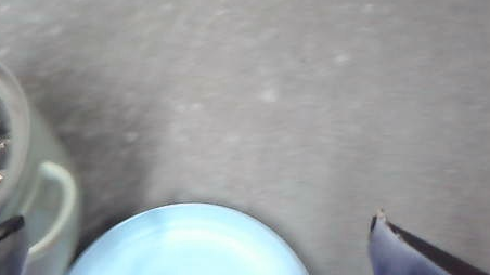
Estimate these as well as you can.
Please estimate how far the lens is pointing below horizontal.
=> 55 deg
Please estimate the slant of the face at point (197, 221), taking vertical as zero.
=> 43 deg
